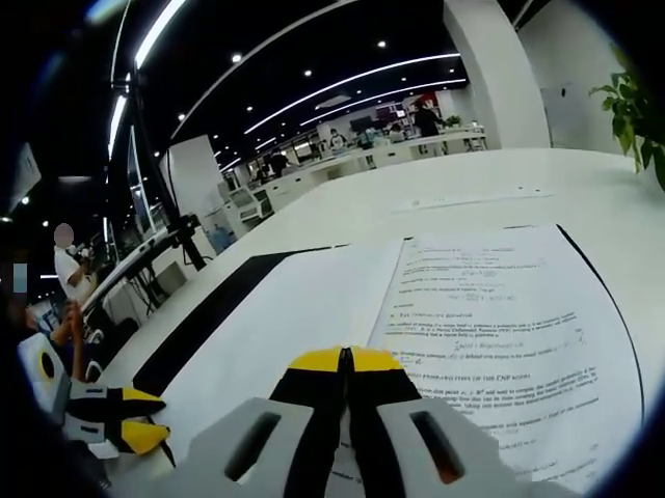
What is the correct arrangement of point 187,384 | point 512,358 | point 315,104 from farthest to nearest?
1. point 315,104
2. point 187,384
3. point 512,358

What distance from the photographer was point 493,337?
97mm

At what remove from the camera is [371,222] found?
0.346 m

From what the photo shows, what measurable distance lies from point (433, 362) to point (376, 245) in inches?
6.46

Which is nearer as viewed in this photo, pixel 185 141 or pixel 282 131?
pixel 185 141

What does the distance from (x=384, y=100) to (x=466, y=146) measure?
113.45 inches

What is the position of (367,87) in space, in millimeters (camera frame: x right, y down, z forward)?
(725, -4696, 4807)

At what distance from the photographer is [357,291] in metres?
0.188

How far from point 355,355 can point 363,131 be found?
223.72 inches

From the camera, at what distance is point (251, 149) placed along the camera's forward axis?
207.71 inches

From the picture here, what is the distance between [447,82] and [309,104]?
3.974 metres

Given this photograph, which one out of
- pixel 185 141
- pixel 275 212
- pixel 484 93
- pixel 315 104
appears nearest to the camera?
pixel 484 93

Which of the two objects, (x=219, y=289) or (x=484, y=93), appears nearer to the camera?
(x=219, y=289)

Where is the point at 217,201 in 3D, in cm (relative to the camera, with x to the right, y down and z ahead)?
(-255.5, -110.4, 393.0)

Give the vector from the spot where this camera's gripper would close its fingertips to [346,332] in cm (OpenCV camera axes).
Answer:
(0.0, -0.7, 2.3)

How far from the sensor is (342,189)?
0.692 metres

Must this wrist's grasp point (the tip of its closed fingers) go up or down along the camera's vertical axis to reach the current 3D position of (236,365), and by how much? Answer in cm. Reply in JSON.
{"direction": "down", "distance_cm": 3.1}

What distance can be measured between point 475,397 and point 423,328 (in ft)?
0.190

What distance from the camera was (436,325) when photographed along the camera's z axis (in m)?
0.124

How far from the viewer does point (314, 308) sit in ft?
0.620

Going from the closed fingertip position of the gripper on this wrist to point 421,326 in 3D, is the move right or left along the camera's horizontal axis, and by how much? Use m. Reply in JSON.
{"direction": "right", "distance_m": 0.047}

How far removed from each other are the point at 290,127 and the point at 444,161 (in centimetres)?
582.4

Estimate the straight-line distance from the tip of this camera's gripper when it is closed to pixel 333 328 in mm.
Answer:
34

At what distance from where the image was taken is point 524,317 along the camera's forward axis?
9.5 centimetres

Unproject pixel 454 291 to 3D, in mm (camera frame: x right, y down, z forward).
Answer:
(82, 26, 142)

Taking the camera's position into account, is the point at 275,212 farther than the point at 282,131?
No

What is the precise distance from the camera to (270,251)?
38.5cm
